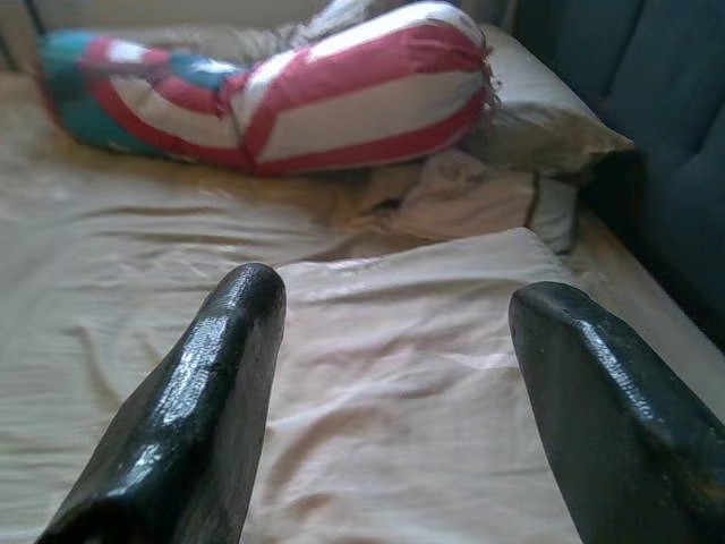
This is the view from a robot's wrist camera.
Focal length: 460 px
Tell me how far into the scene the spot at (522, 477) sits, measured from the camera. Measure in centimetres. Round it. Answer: 32 centimetres
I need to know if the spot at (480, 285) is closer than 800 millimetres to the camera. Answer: Yes
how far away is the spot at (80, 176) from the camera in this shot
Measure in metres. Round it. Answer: 0.83 metres
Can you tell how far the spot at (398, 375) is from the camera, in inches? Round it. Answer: 16 inches
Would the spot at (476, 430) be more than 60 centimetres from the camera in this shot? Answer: No
